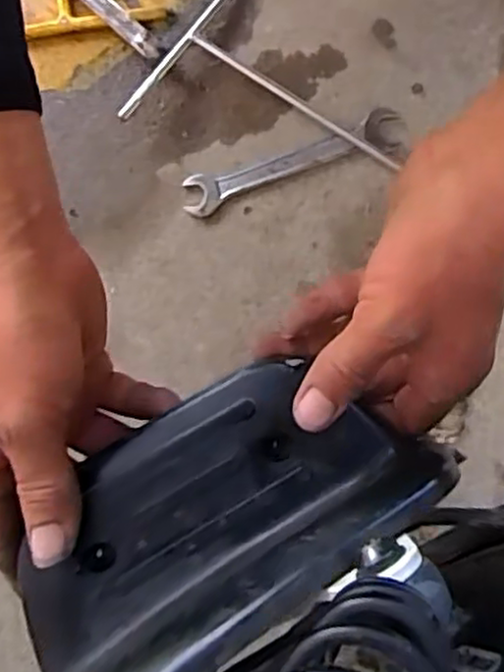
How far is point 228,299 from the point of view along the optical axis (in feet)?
1.908

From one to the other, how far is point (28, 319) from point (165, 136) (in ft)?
1.140

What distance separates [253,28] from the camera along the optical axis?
1.945ft

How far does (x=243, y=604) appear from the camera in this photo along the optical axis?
0.876 ft

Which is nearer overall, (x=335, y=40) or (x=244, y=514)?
(x=244, y=514)

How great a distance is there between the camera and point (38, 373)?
0.956 ft

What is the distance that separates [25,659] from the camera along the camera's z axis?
572 mm

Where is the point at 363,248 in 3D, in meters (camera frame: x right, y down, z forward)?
(0.093, -0.073, 0.573)

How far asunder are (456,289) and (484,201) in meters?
0.035

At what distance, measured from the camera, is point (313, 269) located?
580 mm

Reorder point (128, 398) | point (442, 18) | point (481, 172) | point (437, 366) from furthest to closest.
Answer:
1. point (442, 18)
2. point (128, 398)
3. point (437, 366)
4. point (481, 172)

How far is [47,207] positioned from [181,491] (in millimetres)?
136

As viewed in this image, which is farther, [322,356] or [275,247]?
[275,247]

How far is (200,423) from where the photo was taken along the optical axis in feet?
1.036

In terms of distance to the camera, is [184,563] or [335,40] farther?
[335,40]

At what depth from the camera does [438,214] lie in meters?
0.254

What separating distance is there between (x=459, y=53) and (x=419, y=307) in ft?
1.322

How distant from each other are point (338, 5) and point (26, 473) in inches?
19.00

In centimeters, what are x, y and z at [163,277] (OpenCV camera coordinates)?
(-7.1, -5.0, 58.3)

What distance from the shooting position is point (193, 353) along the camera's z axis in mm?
571

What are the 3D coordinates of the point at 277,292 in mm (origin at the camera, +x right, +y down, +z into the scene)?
(22, -37, 580)

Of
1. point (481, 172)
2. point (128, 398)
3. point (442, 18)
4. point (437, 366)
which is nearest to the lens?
point (481, 172)

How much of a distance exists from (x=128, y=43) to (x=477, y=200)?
45.4 centimetres
